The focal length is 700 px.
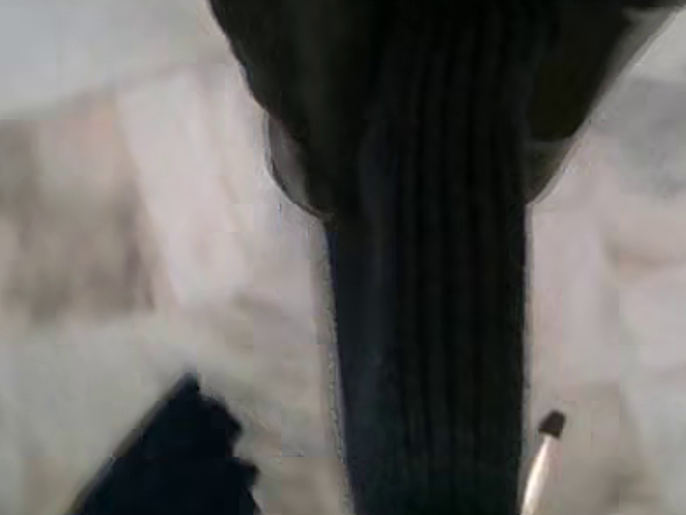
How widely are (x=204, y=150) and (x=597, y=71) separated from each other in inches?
31.51

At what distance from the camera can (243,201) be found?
857mm

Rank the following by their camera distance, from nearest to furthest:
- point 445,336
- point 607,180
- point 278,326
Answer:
point 445,336
point 607,180
point 278,326

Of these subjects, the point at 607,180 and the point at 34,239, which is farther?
the point at 34,239

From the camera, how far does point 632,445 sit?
2.977ft

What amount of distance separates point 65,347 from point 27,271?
127 mm

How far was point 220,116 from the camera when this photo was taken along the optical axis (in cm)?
81.5

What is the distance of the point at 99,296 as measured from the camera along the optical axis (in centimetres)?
97.8

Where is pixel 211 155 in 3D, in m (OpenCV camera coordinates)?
(-0.156, -0.122, 0.839)

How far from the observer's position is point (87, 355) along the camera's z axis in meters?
1.041

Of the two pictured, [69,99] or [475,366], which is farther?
[69,99]

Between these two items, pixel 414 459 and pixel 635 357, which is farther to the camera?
pixel 635 357

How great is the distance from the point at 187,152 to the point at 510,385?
0.822 metres

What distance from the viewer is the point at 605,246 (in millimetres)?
793

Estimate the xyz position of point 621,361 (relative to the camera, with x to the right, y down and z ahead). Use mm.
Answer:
(347, 129, 855)

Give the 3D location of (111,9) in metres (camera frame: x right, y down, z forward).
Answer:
(-0.263, -0.283, 0.796)

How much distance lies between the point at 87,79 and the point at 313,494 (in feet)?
2.210

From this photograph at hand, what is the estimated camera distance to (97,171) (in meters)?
0.884

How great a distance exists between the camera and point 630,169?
0.743 metres

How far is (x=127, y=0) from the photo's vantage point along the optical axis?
788 millimetres

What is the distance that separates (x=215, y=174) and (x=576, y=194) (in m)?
0.424

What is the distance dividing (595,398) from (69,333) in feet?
2.384

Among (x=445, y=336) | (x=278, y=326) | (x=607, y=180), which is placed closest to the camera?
(x=445, y=336)
